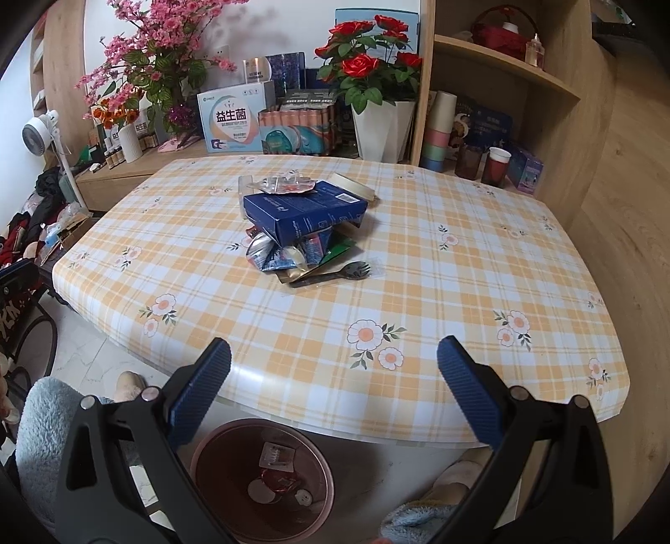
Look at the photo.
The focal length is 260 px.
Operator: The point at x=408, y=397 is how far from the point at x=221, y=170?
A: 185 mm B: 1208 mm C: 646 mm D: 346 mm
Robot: C
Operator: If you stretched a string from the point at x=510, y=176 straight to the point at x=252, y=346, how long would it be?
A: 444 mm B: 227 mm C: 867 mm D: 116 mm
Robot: C
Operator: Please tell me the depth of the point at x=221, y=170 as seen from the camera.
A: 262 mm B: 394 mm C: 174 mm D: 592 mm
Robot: D
